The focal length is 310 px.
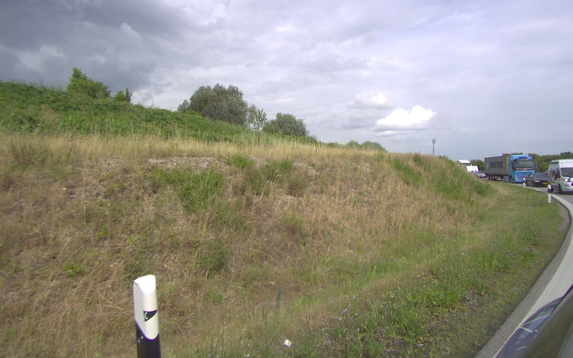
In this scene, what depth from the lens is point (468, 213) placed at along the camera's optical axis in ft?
39.7

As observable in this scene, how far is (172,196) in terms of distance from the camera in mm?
6136

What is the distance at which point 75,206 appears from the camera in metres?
5.08

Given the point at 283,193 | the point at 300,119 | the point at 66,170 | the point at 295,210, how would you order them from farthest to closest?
the point at 300,119
the point at 283,193
the point at 295,210
the point at 66,170

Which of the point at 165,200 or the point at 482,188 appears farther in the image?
the point at 482,188

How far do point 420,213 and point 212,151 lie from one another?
7.56 metres

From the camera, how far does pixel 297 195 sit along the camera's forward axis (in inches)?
324

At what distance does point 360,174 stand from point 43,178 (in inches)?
373

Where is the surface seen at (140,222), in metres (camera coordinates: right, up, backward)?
(-2.53, -0.73, -5.29)

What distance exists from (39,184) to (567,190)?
3142 cm

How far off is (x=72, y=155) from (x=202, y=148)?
378 cm

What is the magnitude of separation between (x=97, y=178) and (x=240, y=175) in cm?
310

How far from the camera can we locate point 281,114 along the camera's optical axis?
75.3 metres

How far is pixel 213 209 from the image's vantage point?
6.28m

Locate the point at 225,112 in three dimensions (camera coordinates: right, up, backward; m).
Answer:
(-12.65, 13.21, -63.03)

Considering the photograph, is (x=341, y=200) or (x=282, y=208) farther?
(x=341, y=200)

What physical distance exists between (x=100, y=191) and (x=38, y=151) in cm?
147

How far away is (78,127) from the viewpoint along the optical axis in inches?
452

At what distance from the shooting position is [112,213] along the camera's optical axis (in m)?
5.18

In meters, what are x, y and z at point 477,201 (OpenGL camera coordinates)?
(8.99, -1.00, -14.56)

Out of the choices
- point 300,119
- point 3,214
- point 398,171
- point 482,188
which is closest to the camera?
point 3,214

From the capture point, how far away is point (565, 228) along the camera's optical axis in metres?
9.02

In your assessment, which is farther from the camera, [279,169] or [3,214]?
[279,169]
